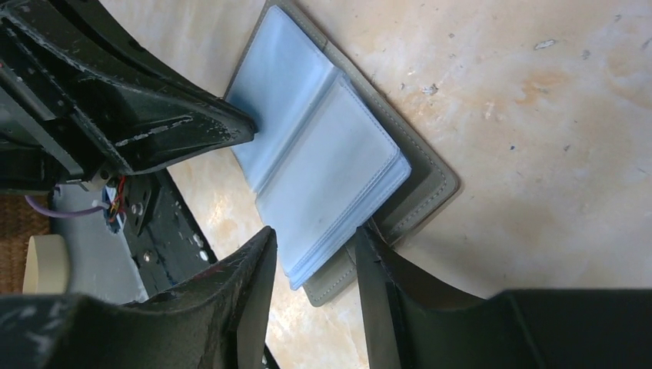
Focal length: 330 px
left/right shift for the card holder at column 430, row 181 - right: 0.049 m
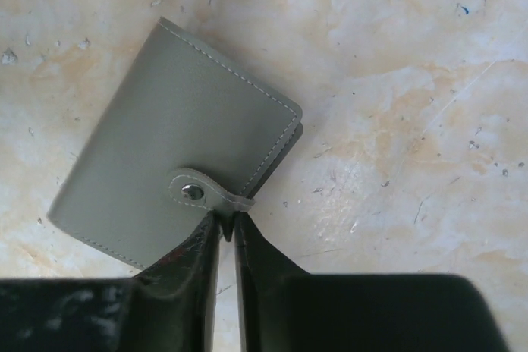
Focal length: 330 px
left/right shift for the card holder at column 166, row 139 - left: 0.031 m
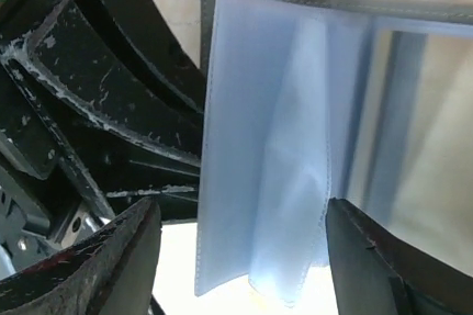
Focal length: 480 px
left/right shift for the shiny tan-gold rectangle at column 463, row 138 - right: 0.071 m
